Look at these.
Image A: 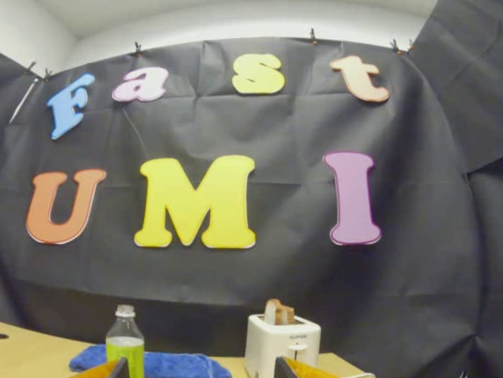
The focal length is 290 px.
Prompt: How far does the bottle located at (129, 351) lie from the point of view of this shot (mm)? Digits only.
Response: 319

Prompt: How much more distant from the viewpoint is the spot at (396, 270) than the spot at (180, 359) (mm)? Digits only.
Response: 121

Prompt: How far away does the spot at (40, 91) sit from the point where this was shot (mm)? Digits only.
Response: 1157

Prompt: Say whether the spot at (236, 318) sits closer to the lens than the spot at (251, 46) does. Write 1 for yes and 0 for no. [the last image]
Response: 1

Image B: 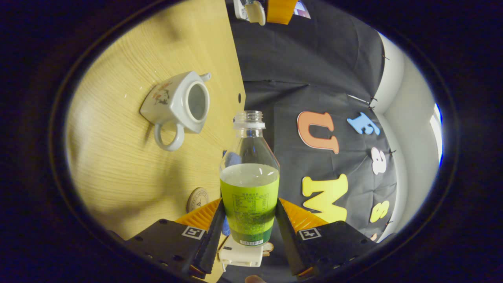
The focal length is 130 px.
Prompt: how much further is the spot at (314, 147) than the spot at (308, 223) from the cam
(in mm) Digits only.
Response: 584

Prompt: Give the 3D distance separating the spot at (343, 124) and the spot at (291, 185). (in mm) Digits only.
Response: 671

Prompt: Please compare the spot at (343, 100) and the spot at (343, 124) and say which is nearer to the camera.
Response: spot at (343, 124)

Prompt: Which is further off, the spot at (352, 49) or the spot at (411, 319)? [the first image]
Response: spot at (352, 49)

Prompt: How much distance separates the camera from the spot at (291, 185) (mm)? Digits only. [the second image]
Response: 555

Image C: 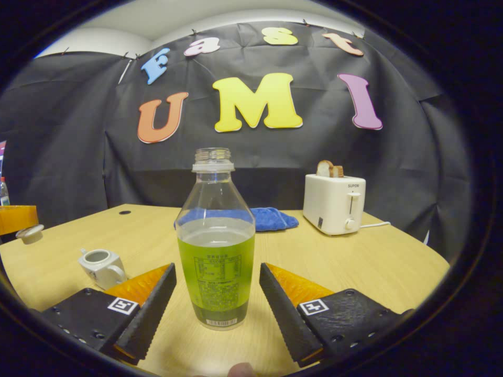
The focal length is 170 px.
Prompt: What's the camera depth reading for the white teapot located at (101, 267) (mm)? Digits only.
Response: 120

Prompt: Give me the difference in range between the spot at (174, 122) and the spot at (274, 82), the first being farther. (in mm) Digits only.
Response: 89

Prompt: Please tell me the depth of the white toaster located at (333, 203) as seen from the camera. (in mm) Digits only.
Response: 382

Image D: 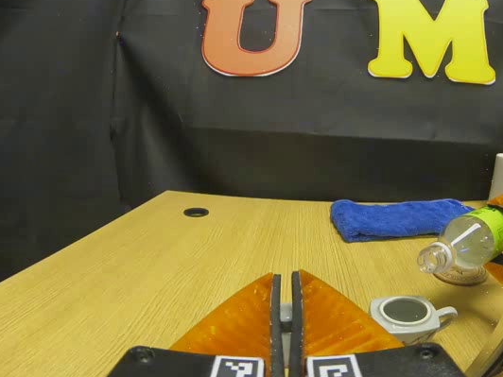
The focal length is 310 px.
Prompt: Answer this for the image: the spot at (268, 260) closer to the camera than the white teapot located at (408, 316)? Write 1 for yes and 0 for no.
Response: 0

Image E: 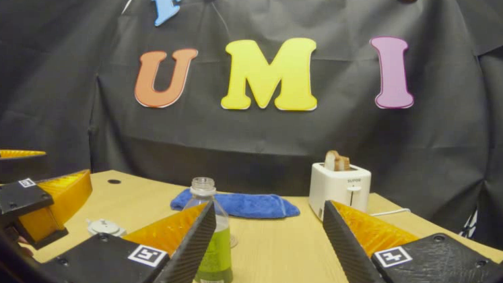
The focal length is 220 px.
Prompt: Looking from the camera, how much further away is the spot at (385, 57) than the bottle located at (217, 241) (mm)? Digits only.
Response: 361

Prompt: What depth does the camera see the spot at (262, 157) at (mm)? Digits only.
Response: 744

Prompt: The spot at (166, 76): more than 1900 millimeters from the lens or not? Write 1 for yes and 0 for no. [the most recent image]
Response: 0

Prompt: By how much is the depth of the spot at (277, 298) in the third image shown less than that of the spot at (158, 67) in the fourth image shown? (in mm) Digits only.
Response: 659

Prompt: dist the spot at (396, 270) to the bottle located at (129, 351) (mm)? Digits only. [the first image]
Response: 686

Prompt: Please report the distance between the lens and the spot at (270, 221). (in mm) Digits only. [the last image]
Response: 564

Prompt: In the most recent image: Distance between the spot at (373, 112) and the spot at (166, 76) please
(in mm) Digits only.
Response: 856

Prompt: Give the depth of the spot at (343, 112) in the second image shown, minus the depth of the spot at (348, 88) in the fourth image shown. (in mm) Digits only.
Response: 175

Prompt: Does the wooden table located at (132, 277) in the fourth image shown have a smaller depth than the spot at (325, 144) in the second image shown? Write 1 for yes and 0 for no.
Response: 1

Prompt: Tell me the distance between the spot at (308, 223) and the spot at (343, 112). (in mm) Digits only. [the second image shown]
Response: 1108

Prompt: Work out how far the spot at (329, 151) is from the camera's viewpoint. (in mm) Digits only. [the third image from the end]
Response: 569

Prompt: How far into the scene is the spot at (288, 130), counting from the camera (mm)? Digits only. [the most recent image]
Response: 727

